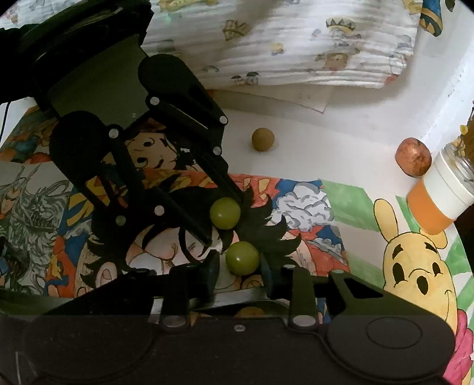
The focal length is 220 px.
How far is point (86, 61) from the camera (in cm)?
9.1
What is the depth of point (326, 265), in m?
0.17
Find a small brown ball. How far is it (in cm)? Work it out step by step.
Position in the image: (262, 136)
Edge pixels: (263, 127), (263, 151)
Apparent size = 151 - 127 = 24 px
Real size ≈ 2.8 cm
Depth = focal length × real size / apparent size = 220 × 2.8 / 24 = 25.7 cm
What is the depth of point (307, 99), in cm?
28.2
